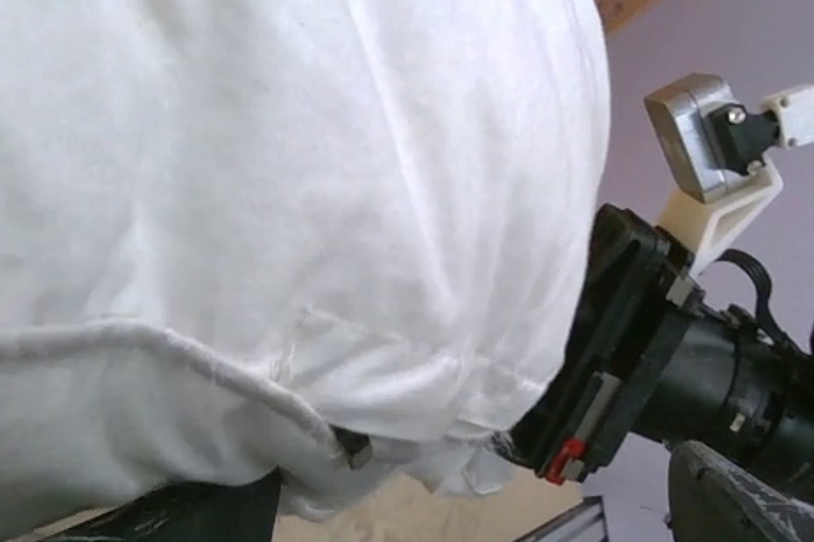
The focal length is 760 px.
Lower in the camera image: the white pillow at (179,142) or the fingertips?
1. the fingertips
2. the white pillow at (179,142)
1
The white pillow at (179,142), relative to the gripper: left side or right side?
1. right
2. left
2
